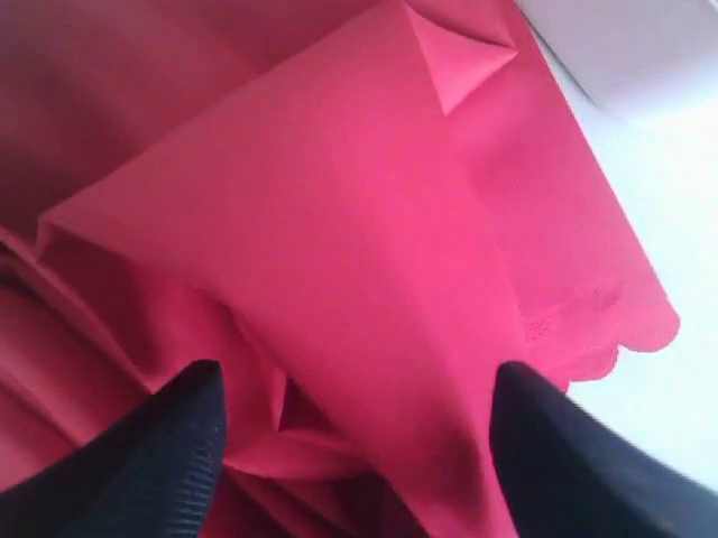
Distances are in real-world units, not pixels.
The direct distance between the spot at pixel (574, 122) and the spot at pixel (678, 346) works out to 5 inches.
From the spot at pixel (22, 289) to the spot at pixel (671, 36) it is 11 inches.
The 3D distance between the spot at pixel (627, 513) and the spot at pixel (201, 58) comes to 9 inches.
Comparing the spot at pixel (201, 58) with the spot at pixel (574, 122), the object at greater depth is the spot at pixel (574, 122).
